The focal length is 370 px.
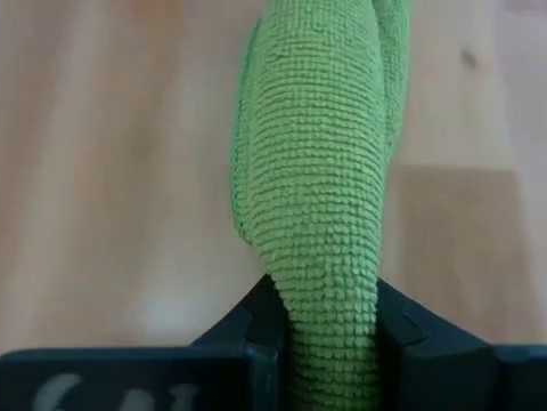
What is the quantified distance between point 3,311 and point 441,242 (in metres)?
0.152

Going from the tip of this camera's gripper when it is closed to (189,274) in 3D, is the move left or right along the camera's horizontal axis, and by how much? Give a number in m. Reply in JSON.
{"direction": "left", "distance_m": 0.040}

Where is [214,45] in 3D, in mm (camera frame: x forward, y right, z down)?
(153, -24, -66)

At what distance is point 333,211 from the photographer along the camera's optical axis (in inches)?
3.29

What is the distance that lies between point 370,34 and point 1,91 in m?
0.141

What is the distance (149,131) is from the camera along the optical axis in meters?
0.142

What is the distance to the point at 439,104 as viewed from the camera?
0.146m

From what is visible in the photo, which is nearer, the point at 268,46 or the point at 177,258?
the point at 268,46

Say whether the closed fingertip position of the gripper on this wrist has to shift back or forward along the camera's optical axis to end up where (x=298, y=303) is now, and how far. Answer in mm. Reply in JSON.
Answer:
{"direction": "back", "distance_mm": 31}

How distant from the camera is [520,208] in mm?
134

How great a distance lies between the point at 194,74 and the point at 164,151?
3.5 centimetres

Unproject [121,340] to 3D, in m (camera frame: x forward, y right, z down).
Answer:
(0.121, -0.050, 0.044)

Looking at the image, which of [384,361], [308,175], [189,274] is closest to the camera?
[384,361]

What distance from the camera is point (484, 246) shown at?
13.0 cm

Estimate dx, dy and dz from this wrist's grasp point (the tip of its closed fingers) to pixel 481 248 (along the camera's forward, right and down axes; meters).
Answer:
(0.021, 0.063, -0.005)

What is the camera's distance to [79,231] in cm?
13.1

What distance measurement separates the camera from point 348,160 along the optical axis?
88mm

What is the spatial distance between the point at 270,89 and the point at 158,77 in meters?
0.071

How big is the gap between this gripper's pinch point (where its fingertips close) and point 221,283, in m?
0.034

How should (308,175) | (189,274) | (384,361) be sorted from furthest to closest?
(189,274) > (308,175) > (384,361)

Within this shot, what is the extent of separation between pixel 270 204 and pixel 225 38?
0.097 m

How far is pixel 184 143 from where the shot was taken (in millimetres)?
140

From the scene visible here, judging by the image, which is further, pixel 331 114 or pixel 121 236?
pixel 121 236

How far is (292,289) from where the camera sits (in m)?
0.078

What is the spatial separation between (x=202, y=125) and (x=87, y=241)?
0.059 meters

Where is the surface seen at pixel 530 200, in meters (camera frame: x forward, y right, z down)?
(0.135, 0.096, -0.002)

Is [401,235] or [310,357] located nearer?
[310,357]
